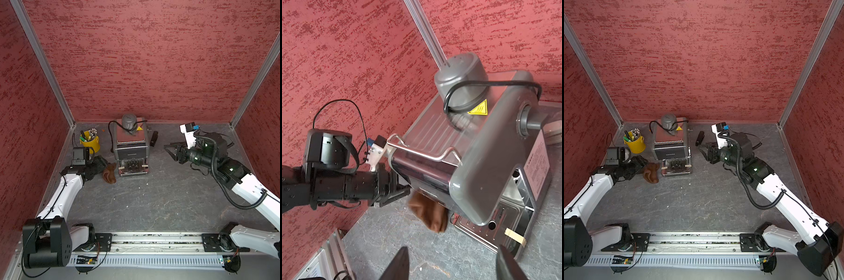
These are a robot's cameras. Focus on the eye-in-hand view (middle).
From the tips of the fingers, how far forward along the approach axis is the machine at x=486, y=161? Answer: 137 millimetres
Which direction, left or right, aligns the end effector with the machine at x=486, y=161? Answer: right
